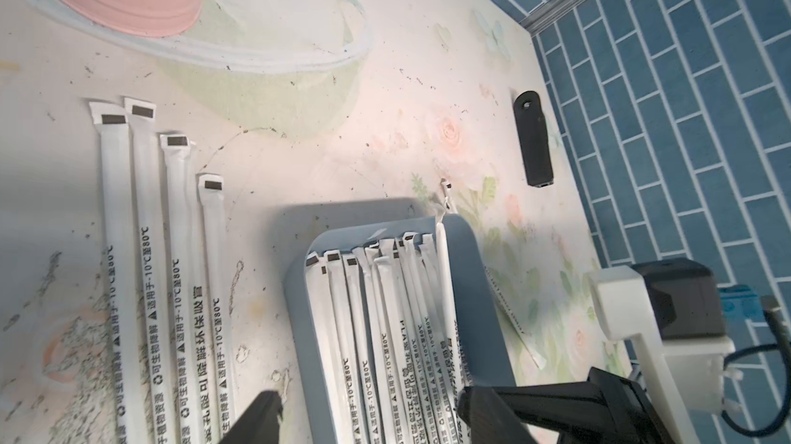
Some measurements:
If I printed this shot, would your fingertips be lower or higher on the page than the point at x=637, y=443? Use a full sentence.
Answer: The fingertips are higher in the shot.
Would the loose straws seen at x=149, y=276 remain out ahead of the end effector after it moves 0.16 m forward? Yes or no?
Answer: no
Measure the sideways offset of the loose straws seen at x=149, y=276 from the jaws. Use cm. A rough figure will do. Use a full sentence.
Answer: The side-to-side move that centers the gripper on the loose straws seen at x=149, y=276 is 12 cm to the left.
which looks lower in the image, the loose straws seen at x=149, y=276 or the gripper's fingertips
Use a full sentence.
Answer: The gripper's fingertips are lower in the image.
